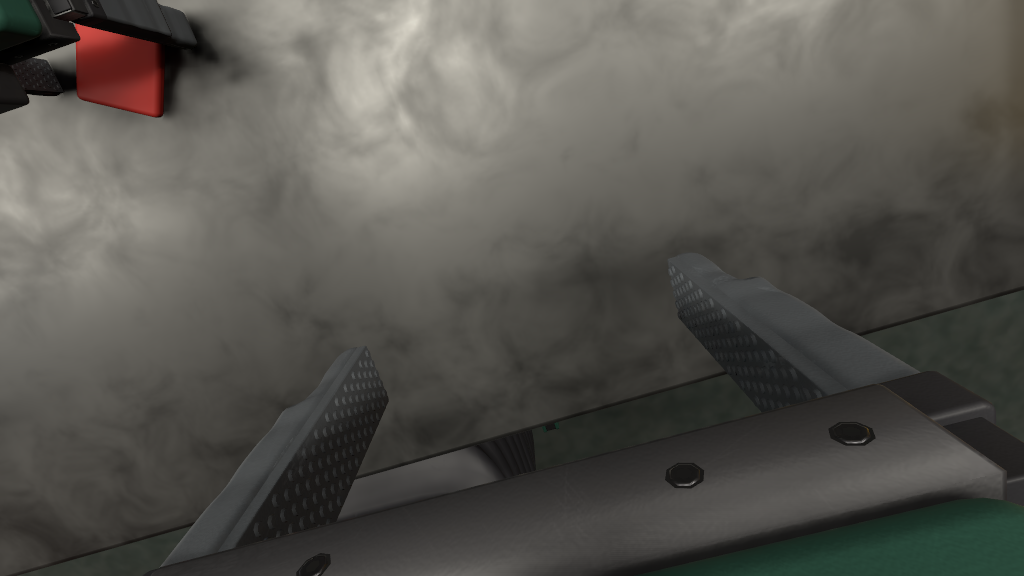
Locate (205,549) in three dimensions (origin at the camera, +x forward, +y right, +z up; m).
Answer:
(0.097, -0.058, -0.050)

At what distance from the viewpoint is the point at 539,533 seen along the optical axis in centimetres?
6.2

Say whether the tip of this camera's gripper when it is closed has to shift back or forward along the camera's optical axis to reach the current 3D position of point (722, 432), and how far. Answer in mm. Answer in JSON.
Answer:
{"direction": "back", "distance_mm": 116}

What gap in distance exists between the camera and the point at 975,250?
16.76 inches

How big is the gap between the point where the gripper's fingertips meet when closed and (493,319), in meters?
0.26

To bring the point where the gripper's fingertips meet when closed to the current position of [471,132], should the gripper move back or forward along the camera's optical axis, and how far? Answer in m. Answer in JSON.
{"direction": "forward", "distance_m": 0.210}

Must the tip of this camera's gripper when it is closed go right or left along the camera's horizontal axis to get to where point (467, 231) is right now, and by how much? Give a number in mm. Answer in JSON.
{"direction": "left", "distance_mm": 40}

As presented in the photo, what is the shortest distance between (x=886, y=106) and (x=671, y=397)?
1151mm

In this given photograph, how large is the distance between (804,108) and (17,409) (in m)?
0.73

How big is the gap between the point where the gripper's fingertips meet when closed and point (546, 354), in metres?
0.27

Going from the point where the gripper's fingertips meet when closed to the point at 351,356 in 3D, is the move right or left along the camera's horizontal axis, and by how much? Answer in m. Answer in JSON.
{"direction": "left", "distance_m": 0.060}

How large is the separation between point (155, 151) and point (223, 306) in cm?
13.2

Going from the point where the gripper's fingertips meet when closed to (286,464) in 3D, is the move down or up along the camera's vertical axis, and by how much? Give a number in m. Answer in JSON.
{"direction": "down", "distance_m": 0.026}

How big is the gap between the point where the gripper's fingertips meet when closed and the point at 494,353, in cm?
27.2

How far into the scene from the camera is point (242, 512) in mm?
106

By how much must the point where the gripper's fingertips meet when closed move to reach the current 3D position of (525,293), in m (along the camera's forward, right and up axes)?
(0.251, 0.008, 0.011)

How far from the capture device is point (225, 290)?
0.43m

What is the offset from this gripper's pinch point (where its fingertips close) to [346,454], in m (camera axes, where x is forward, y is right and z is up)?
(-0.038, -0.051, -0.032)

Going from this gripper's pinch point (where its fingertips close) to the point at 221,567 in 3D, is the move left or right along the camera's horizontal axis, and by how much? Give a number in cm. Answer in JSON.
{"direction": "left", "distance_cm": 4.6}

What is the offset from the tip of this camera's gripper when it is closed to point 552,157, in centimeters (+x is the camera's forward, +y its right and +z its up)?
(21.6, 2.8, 11.9)
